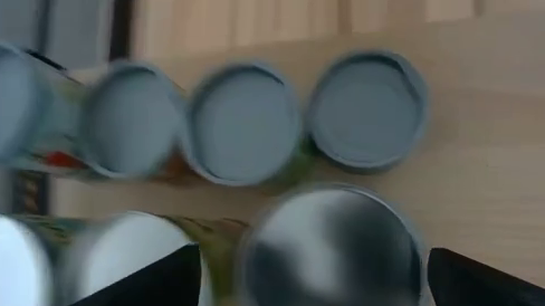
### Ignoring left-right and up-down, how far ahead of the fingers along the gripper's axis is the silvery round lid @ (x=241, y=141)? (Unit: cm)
about 8.6 centimetres

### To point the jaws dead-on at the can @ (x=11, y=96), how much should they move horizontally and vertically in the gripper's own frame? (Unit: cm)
left by 15.4 centimetres, then up by 4.5 centimetres

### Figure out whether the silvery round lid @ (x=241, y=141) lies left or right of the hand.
left

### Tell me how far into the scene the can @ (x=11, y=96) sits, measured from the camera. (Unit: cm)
about 18.5 centimetres

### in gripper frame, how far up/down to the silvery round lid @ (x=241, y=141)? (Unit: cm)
up by 2.3 centimetres

